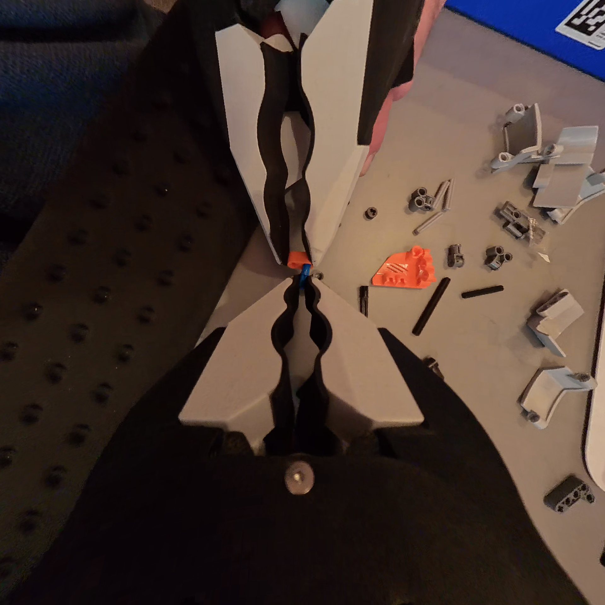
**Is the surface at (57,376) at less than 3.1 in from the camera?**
no

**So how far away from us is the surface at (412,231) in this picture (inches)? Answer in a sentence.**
From where the picture was taken, the surface at (412,231) is about 7.1 in away.

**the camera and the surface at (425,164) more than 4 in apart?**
yes

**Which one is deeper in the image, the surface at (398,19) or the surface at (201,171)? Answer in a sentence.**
Of the surface at (201,171) and the surface at (398,19), the camera is farther from the surface at (201,171).

